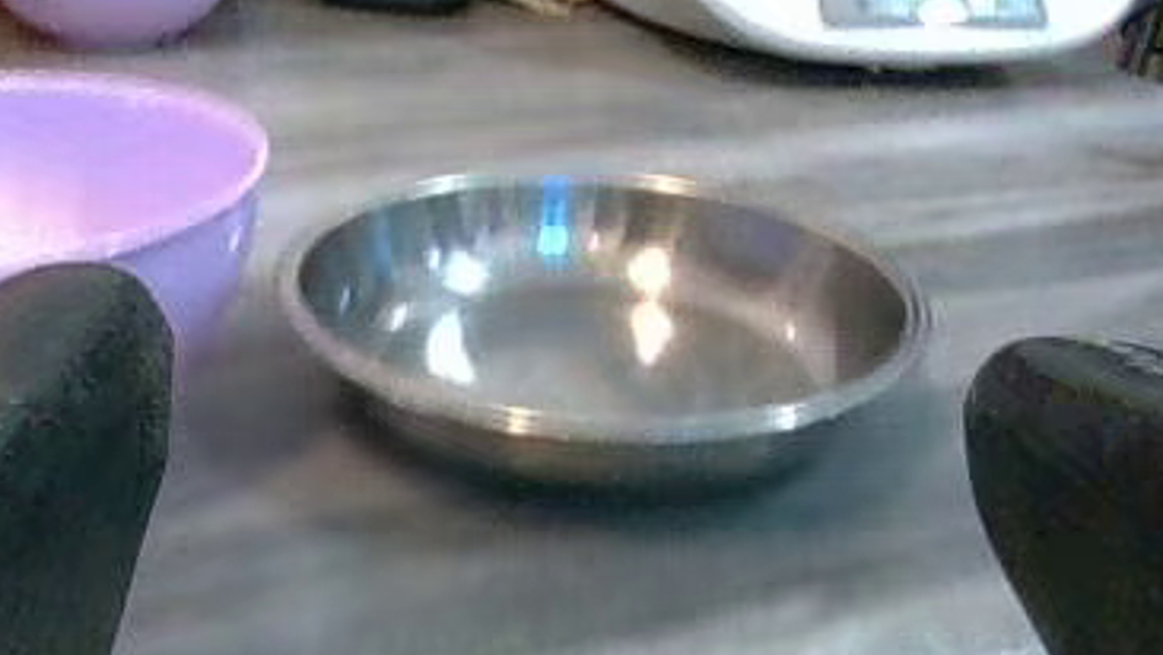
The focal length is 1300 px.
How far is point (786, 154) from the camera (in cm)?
52.8
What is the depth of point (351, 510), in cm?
27.8
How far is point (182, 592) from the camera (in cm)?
25.0
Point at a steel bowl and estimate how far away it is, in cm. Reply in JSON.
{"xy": [637, 332], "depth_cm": 35.0}
